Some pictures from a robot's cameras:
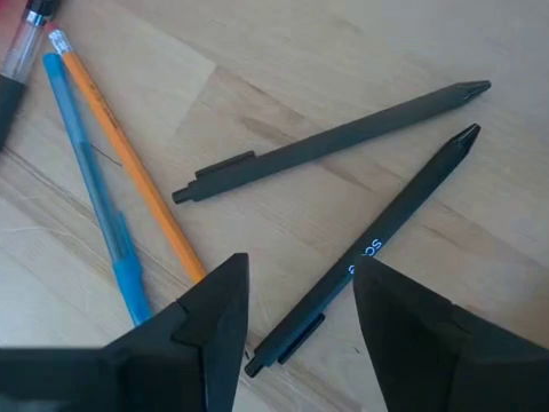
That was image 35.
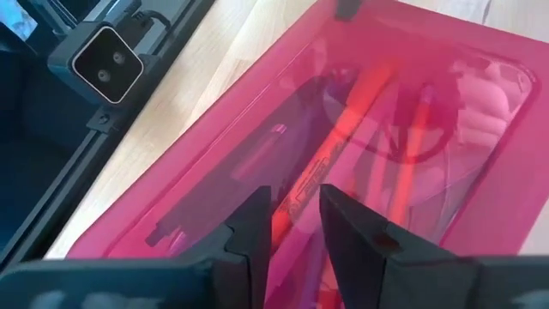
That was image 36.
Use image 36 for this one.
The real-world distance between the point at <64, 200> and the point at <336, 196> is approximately 169 mm.
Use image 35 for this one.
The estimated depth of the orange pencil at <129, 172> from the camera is 181 mm.
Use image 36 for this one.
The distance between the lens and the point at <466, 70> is 149 mm.
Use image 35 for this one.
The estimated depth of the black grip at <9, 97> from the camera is 189 mm.
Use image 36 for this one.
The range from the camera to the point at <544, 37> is 147 mm.
